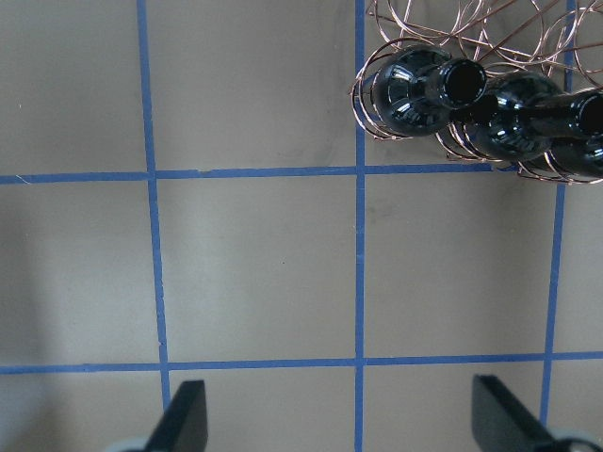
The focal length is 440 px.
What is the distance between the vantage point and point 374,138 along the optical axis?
50.6cm

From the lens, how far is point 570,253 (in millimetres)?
529

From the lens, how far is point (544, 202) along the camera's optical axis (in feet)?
1.703

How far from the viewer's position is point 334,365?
1.803 ft

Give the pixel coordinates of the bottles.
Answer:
[423,89]

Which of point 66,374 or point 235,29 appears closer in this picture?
point 235,29

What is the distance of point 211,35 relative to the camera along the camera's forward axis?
48.9 cm

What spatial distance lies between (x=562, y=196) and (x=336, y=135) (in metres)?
0.277

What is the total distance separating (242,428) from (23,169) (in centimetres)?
41.5

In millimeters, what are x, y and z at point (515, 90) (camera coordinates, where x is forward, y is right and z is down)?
(341, 166, -106)

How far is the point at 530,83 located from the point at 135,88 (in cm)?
40.3

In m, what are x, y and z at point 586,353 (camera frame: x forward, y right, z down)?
(0.549, 0.357, 0.161)

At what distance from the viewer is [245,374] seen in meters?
0.551

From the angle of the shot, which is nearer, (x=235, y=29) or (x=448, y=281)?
(x=235, y=29)

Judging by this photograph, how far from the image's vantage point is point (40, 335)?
0.543 meters

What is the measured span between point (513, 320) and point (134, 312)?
0.467 metres

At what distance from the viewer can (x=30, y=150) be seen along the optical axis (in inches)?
20.00
